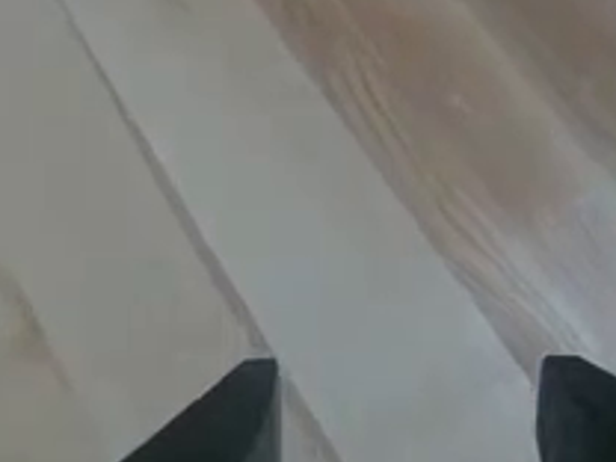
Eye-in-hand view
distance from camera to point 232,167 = 0.24 metres
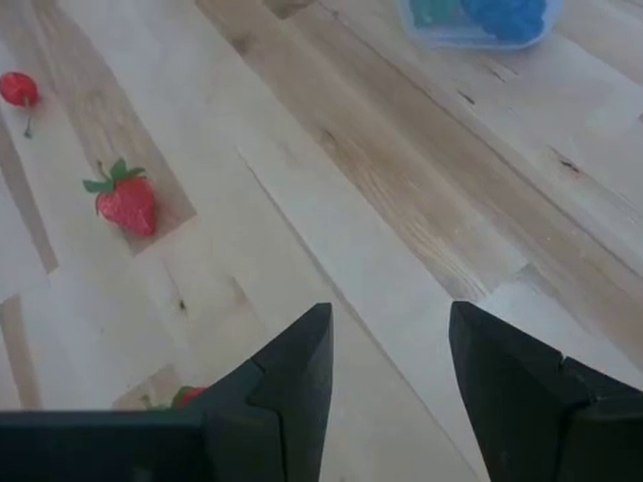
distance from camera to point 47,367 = 0.25 metres
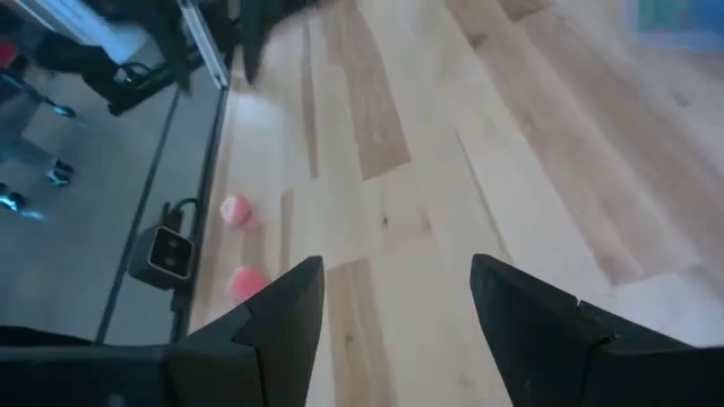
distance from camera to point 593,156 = 0.25 metres
